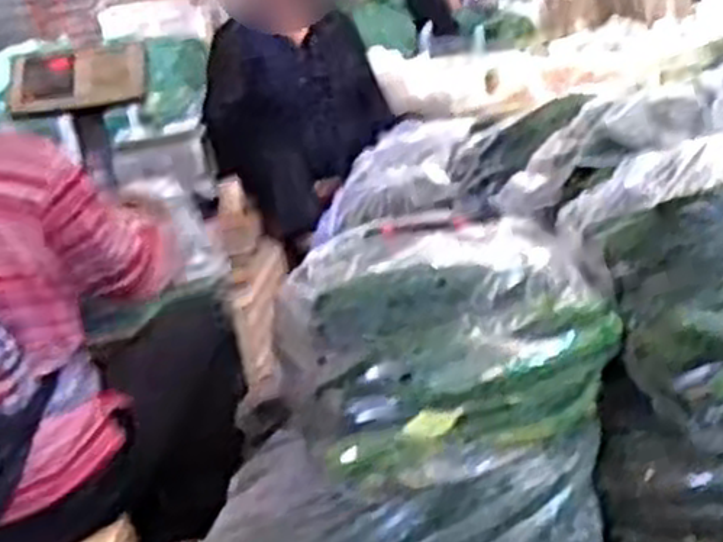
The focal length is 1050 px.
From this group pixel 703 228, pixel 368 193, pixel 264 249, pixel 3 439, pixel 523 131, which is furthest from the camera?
pixel 264 249

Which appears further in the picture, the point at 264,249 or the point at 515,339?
the point at 264,249

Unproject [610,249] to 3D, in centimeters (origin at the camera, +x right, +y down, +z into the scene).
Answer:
(27.9, -2.2, 114.2)

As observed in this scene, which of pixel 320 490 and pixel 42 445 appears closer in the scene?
pixel 320 490

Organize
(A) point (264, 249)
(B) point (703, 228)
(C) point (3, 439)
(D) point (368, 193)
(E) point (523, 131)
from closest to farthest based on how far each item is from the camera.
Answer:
1. (B) point (703, 228)
2. (C) point (3, 439)
3. (E) point (523, 131)
4. (D) point (368, 193)
5. (A) point (264, 249)

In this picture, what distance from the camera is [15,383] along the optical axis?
1303 millimetres

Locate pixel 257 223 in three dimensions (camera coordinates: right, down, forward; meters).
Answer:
(-0.231, -0.118, 2.623)

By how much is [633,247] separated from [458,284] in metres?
0.19

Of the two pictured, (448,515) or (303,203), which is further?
(303,203)

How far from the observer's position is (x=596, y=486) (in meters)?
1.15

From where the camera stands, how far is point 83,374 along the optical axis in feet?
4.58

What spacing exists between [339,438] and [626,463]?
309 mm

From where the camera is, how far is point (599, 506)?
45.10 inches

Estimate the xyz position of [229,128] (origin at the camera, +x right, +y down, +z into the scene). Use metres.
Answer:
(-0.328, -0.382, 2.880)

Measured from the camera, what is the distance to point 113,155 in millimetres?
2074

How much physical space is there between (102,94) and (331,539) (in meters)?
1.06

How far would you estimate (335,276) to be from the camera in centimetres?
117.3

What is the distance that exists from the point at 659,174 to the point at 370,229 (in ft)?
1.21

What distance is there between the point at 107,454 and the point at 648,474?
2.170 ft

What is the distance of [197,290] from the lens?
176.5 cm

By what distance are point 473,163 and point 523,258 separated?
0.58 meters

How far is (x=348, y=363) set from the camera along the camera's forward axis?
3.678 feet

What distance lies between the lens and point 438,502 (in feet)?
3.58
